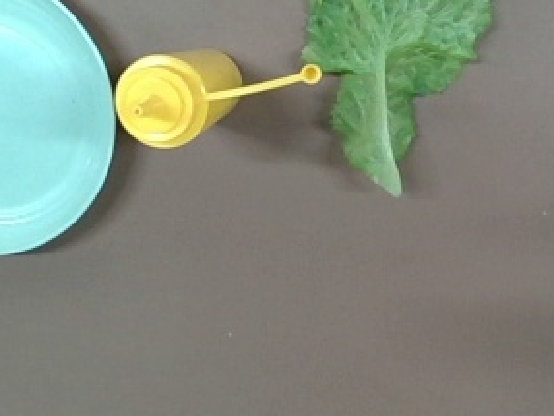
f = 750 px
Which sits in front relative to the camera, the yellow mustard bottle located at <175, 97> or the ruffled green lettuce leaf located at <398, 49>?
The yellow mustard bottle.
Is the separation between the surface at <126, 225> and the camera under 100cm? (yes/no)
Yes.
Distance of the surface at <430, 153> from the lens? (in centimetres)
51.4cm.
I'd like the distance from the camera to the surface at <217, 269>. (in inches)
21.7in.
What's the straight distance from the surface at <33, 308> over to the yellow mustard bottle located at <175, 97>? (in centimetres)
27.3cm.
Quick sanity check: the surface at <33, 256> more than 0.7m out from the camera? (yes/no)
No.
